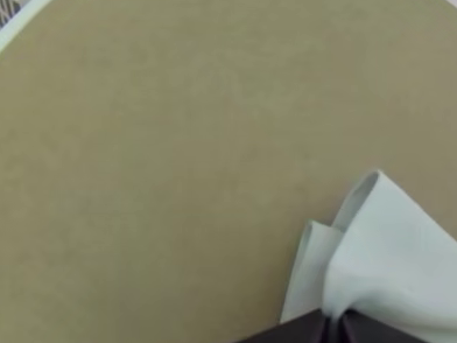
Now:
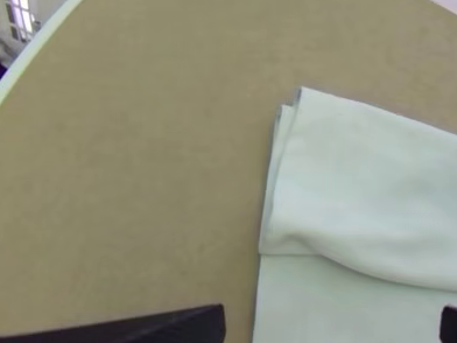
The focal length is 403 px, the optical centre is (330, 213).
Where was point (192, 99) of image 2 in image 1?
[167, 206]
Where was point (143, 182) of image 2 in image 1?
[84, 338]
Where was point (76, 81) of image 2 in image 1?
[8, 144]
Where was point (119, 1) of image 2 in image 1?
[92, 13]
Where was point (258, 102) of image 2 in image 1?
[268, 221]
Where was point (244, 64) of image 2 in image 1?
[256, 149]
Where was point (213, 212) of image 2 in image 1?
out of view
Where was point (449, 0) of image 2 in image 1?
out of view
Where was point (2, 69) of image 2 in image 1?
out of view
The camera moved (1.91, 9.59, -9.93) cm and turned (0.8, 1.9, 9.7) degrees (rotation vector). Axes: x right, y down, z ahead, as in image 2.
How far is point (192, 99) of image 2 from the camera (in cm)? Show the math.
Match in image 1: (167, 206)
Lens distortion: too large to triangulate
Depth ≈ 27.4 cm
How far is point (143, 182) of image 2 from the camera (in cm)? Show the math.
Match in image 1: (84, 338)
Lens distortion: too large to triangulate
Depth ≈ 24.3 cm
